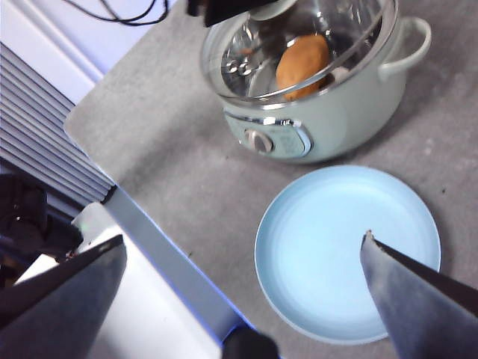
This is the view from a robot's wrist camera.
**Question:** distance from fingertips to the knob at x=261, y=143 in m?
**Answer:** 0.293m

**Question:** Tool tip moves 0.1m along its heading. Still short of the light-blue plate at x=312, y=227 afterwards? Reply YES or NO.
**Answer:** YES

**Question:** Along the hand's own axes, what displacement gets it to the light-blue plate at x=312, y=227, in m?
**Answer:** right 0.085m, down 0.137m and forward 0.254m

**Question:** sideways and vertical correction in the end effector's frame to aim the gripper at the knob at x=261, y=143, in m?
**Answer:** right 0.022m and down 0.039m

